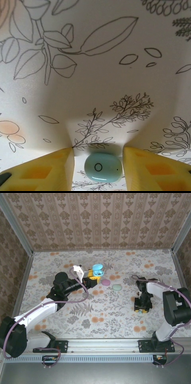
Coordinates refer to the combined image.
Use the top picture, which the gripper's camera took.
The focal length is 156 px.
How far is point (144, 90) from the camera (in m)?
0.06
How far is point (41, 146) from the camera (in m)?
0.09
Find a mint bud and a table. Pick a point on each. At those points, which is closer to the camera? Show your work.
Mint bud: pixel (103, 168), depth ≈ 8.9 cm
Table: pixel (99, 59), depth ≈ 5.6 cm
Compare the depths: 5.6 < 8.9
Answer: table
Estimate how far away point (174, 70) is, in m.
0.06
